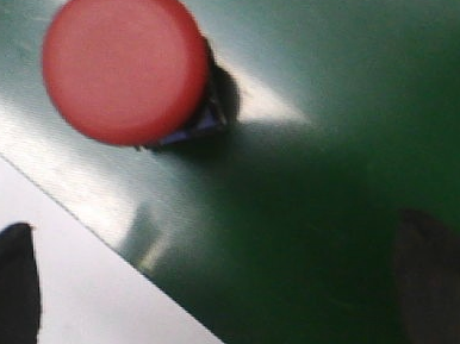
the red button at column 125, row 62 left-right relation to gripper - Left
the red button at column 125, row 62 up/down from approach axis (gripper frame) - 3.7 centimetres up
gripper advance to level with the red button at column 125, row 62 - 1.6 centimetres
